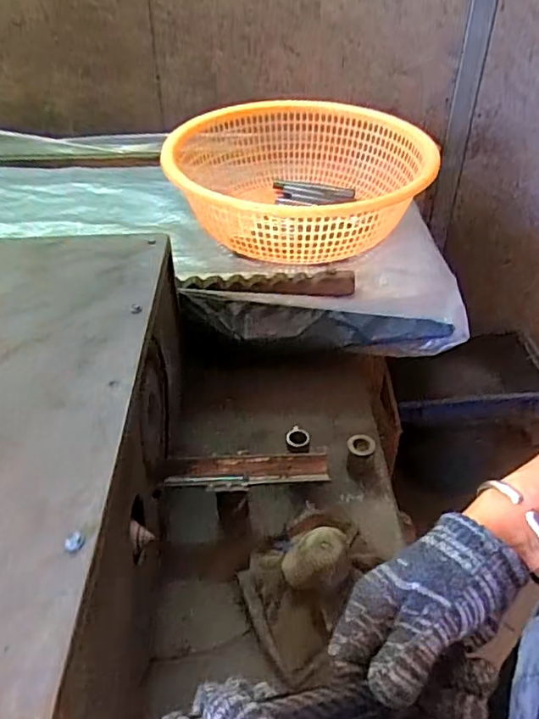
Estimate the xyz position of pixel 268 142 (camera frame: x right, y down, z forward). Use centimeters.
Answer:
(-0.2, -39.9, 103.6)

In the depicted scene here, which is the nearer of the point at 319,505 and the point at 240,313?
the point at 319,505

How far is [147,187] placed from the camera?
3.322 feet

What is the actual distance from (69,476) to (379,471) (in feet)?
1.252

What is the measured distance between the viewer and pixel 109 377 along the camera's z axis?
48.6 cm

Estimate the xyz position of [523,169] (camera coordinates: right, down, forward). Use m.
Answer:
(0.562, -0.421, 1.244)

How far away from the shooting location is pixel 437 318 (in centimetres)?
74.7

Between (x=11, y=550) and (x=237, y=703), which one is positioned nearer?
(x=237, y=703)

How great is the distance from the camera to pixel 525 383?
1.567 meters

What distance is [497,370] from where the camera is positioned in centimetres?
154.3

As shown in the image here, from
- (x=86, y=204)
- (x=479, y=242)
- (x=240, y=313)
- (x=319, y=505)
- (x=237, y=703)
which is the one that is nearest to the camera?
(x=237, y=703)

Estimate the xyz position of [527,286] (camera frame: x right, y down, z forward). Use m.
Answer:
(0.657, -0.187, 1.430)

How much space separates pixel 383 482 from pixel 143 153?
88.1cm

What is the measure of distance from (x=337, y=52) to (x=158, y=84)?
360 millimetres

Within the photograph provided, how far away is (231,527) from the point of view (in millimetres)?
627

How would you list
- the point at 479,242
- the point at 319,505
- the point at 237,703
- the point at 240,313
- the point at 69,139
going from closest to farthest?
the point at 237,703 < the point at 319,505 < the point at 240,313 < the point at 69,139 < the point at 479,242

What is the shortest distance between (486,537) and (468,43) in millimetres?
1057

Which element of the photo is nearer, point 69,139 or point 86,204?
point 86,204

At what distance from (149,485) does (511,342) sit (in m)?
1.229

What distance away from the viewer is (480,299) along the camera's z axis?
1.440 metres

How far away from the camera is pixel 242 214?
0.747m

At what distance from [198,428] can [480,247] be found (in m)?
0.948

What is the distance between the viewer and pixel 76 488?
40.0cm
